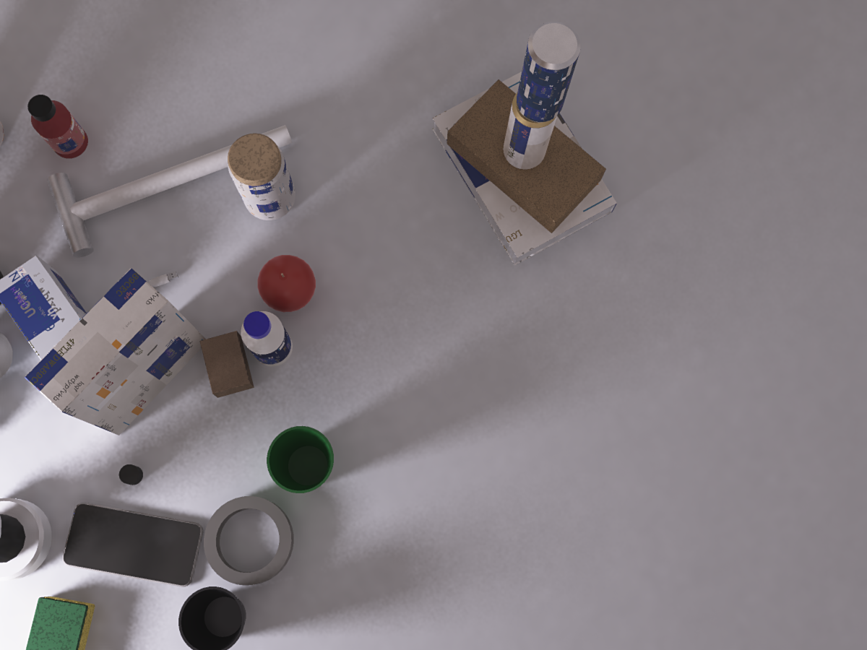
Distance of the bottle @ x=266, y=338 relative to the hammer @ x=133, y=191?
0.30 m
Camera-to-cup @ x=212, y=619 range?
1.22 m
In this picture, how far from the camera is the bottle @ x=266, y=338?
1.18 m
